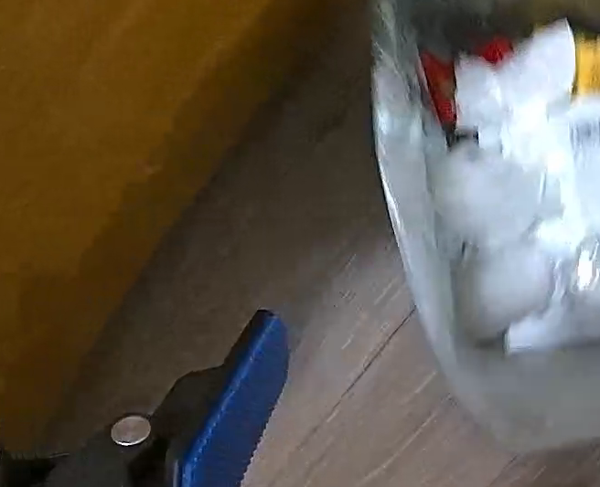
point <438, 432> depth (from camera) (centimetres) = 43.1
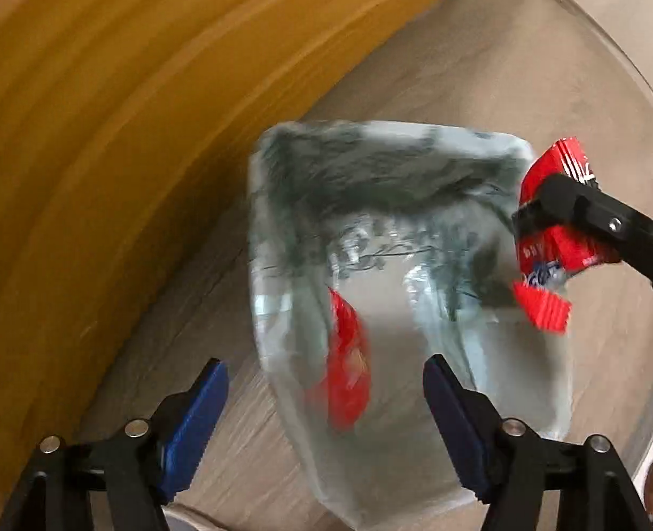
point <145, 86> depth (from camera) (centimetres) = 12.3
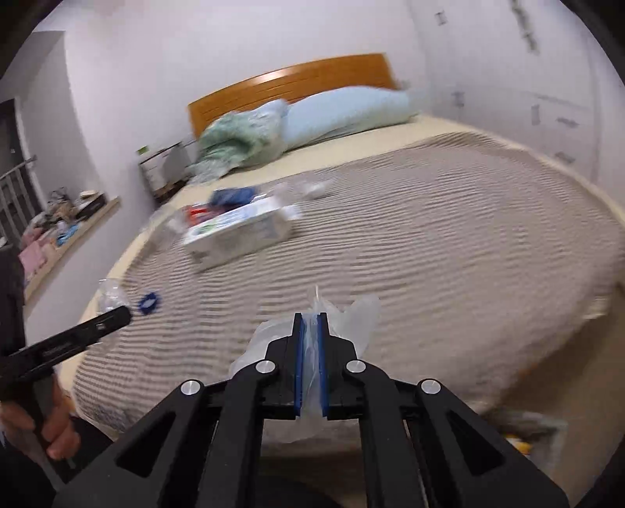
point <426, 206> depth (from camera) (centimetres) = 45.8
